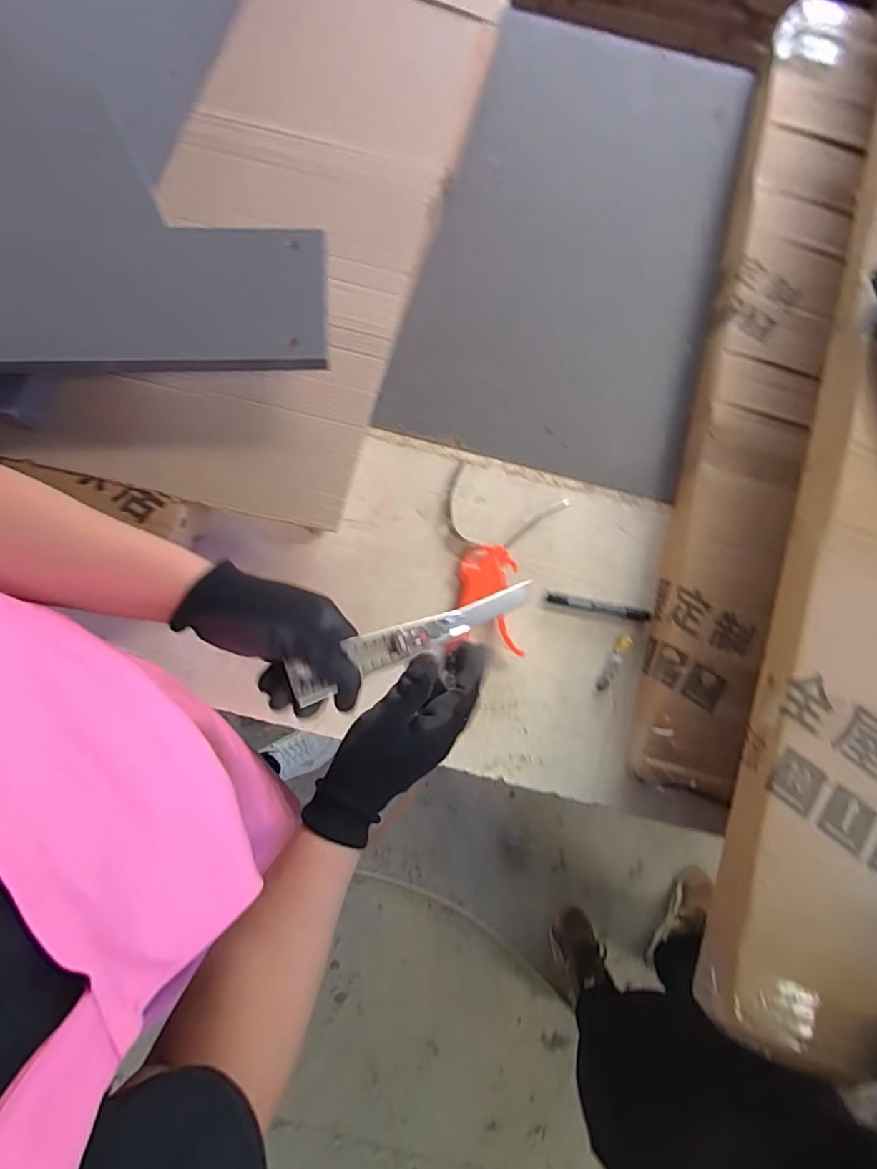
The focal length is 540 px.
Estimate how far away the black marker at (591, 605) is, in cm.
67.2
